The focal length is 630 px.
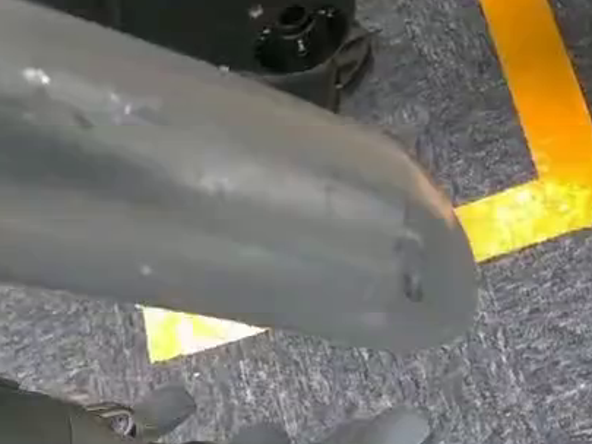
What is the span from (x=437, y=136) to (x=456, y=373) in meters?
0.255

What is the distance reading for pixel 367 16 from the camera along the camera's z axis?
78.0cm

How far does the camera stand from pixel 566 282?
61.3 cm

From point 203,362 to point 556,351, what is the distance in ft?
1.257

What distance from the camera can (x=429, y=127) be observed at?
71.2 cm

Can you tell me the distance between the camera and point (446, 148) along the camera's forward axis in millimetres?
698

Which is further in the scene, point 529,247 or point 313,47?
point 529,247

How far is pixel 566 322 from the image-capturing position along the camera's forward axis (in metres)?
0.603

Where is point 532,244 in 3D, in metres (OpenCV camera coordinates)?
(0.232, 0.023, 0.634)

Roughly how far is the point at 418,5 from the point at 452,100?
13.0 cm

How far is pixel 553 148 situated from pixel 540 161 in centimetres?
1.8

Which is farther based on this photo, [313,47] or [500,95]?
[500,95]

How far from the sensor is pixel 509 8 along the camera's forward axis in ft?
2.340

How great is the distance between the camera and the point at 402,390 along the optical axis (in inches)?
25.32

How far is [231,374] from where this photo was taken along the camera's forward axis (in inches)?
28.37

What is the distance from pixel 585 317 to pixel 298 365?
29.2 centimetres

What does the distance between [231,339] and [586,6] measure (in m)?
0.522

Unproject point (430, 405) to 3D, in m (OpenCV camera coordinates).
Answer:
(0.134, 0.184, 0.628)

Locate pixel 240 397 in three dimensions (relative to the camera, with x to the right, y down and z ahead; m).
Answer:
(-0.064, 0.202, 0.708)

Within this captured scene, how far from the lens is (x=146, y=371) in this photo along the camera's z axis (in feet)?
2.512
